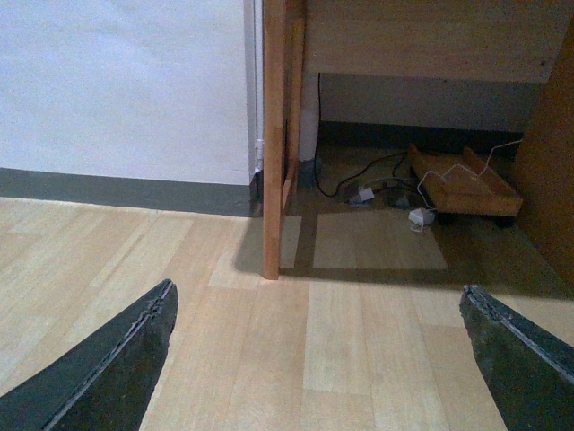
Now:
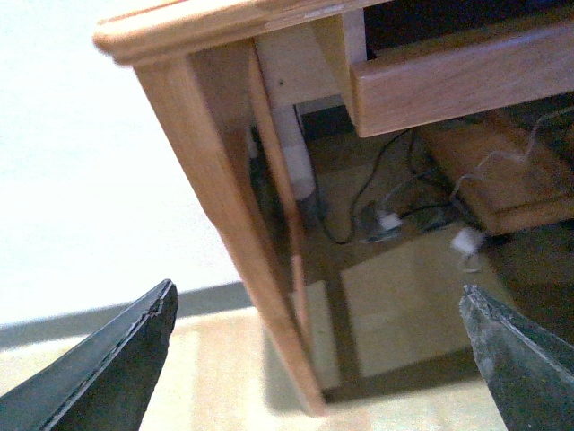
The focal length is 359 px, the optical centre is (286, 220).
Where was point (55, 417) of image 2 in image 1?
on the gripper
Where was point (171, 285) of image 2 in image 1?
on the gripper
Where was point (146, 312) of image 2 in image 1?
on the gripper
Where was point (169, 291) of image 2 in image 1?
on the gripper
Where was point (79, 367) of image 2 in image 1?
on the gripper
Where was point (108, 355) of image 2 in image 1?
on the gripper
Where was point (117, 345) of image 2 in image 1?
on the gripper
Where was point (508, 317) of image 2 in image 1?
on the gripper
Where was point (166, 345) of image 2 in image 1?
on the gripper
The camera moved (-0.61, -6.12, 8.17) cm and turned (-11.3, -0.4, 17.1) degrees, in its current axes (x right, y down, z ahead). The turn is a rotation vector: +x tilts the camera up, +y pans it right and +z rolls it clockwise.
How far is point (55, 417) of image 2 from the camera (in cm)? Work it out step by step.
Match in image 1: it moves with the camera, so can't triangulate
Estimated depth ~ 5.7 cm
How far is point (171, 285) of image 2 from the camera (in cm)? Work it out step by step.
Match in image 1: it moves with the camera, so can't triangulate
Estimated depth ~ 9.7 cm
